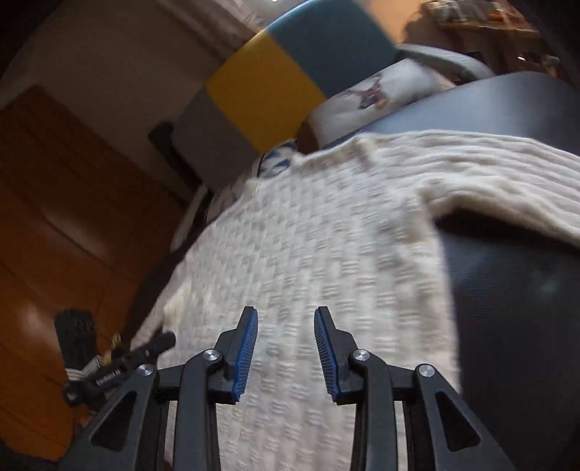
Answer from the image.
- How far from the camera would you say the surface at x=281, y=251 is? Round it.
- Looks like 10 in.
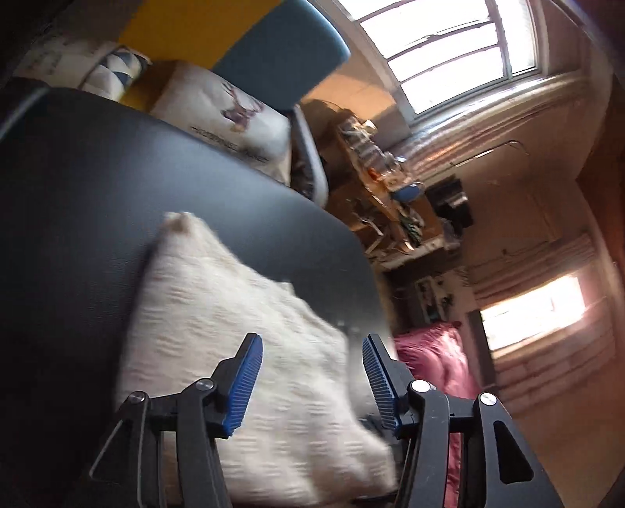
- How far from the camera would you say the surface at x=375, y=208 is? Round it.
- Looks like 58 in.
